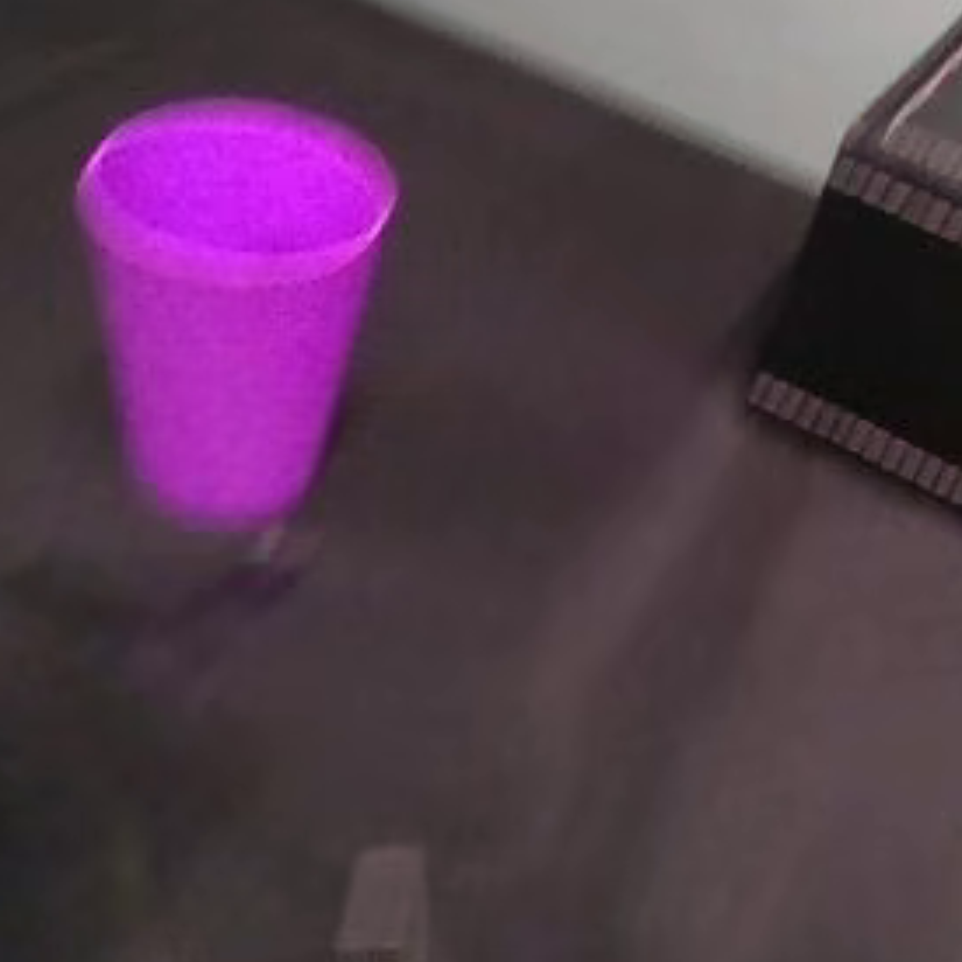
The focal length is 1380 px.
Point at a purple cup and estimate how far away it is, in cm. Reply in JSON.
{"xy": [236, 211], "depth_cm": 32.9}
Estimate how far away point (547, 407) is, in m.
0.393
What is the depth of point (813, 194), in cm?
52.0
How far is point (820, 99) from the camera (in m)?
0.784
